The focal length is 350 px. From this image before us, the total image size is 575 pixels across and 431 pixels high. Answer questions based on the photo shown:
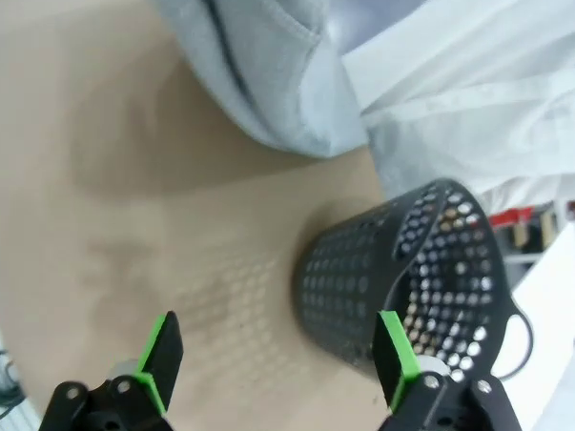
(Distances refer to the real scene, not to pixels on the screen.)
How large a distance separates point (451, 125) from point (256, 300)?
38.2 cm

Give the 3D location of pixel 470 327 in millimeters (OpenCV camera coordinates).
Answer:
(259, 156, 425)

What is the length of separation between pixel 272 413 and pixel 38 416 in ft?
1.049

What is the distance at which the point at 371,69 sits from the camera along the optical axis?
1.608 ft

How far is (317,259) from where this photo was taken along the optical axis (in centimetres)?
43.6

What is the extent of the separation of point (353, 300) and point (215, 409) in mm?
242

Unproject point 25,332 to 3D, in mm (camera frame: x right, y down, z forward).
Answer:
(-304, 133, 302)

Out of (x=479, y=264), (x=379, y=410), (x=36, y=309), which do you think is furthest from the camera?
(x=379, y=410)

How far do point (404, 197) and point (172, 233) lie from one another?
0.271 meters

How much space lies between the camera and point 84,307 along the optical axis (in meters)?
0.342

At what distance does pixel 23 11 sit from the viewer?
0.319m

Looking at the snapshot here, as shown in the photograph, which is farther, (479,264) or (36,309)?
(479,264)

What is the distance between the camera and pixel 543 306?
949 millimetres

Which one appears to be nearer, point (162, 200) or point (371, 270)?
point (371, 270)

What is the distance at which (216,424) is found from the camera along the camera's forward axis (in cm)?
39.6

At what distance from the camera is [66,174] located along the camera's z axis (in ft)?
1.141

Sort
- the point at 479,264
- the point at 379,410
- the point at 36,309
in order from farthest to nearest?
the point at 379,410
the point at 479,264
the point at 36,309

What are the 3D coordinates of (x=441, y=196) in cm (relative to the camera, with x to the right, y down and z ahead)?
(14.8, -1.9, 31.2)

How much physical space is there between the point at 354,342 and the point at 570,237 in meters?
1.488

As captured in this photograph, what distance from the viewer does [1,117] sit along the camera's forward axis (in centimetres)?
30.8

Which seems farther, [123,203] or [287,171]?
[287,171]

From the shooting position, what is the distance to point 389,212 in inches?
13.83

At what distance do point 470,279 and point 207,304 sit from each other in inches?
14.35
